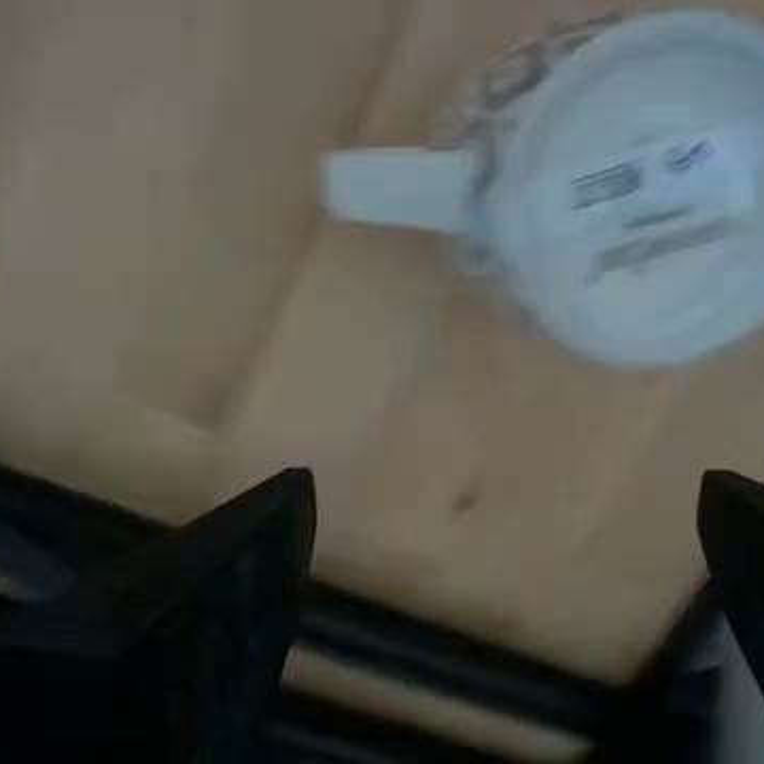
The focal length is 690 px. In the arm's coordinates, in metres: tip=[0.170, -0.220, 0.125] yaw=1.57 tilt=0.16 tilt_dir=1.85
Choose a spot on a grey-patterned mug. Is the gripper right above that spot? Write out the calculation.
Grey-patterned mug: pixel (654, 179)
Spot straight below the gripper: (428, 328)
Gap right in the picture ≈ 0.032 m
Gap up in the picture ≈ 0.050 m
Picture right, in the arm's axes = (cos(yaw), sin(yaw)) = (cos(1.57), sin(1.57)) = (0.001, 1.000)
Picture up, in the arm's axes = (-sin(yaw), cos(yaw)) = (-1.000, 0.001)
Move = gap right × picture right + gap up × picture up = 0.032 × (0.001, 1.000) + 0.050 × (-1.000, 0.001) = (-0.050, 0.032) m
Goal = tip + move = (0.170, -0.220) + (-0.050, 0.032) = (0.120, -0.188) m
Length of the move = √((-0.050)² + 0.032²) = 0.059 m
Lined up (within 0.02 m)? 0.059 ≥ 0.02, so no
